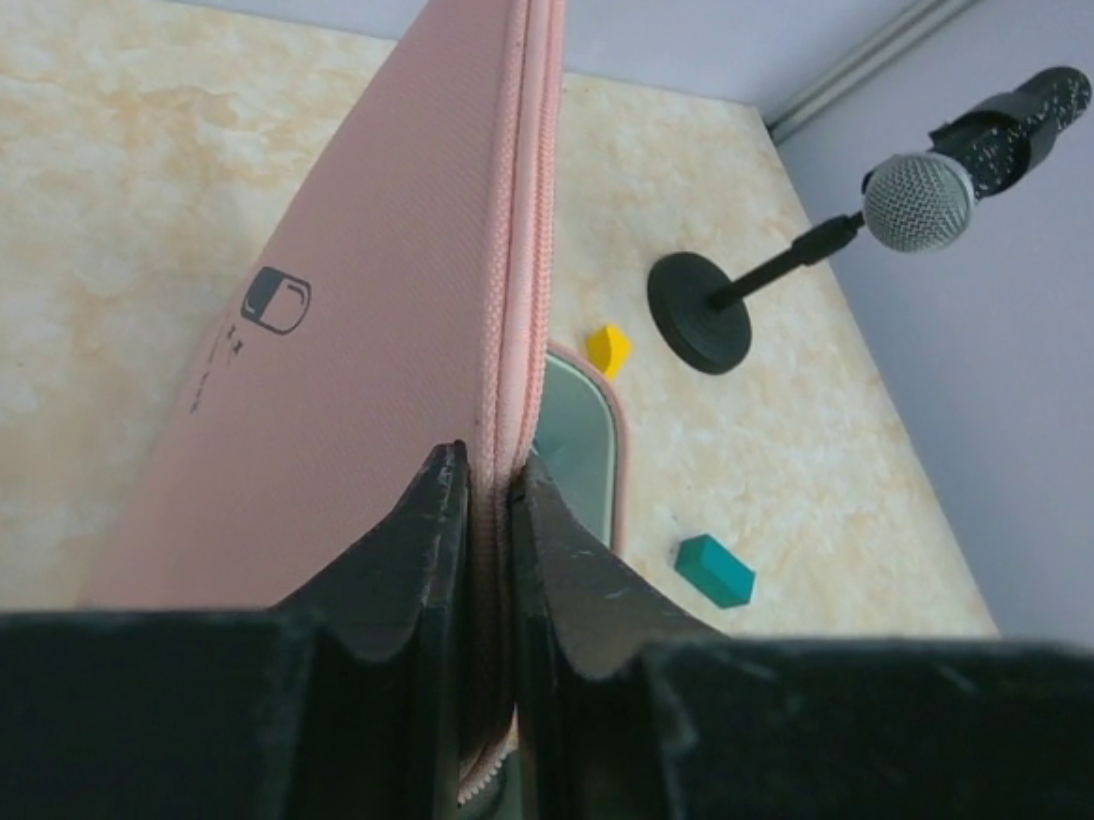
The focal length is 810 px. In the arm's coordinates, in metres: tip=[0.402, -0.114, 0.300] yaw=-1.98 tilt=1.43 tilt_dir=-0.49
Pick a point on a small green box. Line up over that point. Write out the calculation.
Small green box: at (719, 575)
Where the gripper would land: (486, 474)
Gap right in the picture ≈ 0.349 m
Gap up in the picture ≈ 0.102 m (measured in the arm's xy plane; from this camera angle, the point appears below the landing spot)
Picture right, in the arm's axes = (cos(yaw), sin(yaw)) = (cos(-1.98), sin(-1.98)) = (-0.398, -0.917)
Picture up, in the arm's axes = (-sin(yaw), cos(yaw)) = (0.917, -0.398)
Move = gap right × picture right + gap up × picture up = 0.349 × (-0.398, -0.917) + 0.102 × (0.917, -0.398) = (-0.045, -0.361) m
Goal = tip + move = (0.402, -0.114) + (-0.045, -0.361) = (0.357, -0.475) m
Length of the move = √((-0.045)² + (-0.361)²) = 0.364 m
Lined up before the move (within 0.02 m)? 0.364 ≥ 0.02, so no
